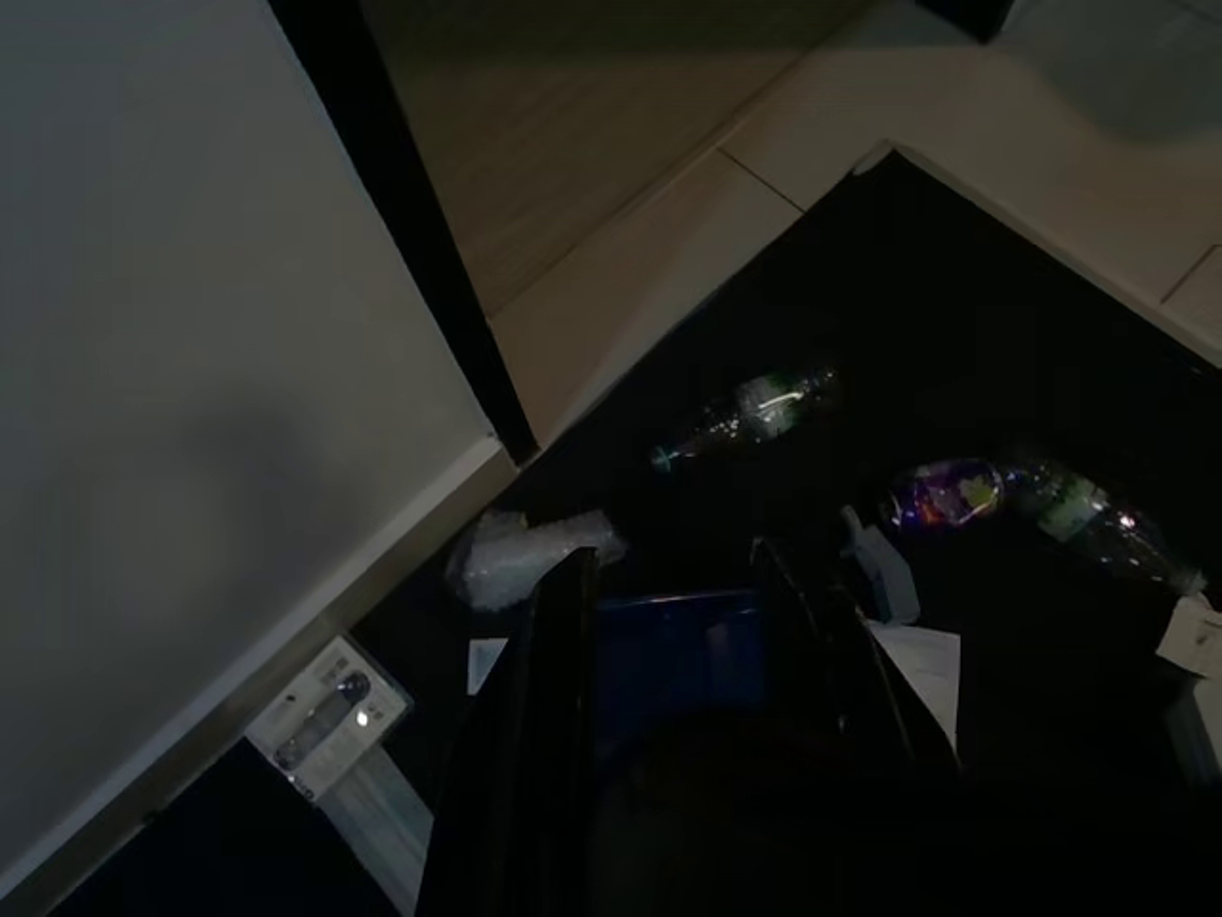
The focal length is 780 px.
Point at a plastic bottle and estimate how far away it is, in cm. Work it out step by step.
Location: (774, 402)
Edges: (651, 457), (839, 376)
Span in the image = sqrt((839 - 651)**2 + (457 - 376)**2) = 205 px
Actual span ~ 18.5 cm
Depth = focal length * actual span / span in the image = 780 * 18.5 / 205 = 70.4 cm
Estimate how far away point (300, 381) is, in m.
0.431
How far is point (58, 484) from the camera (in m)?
0.359
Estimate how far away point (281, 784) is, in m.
0.652
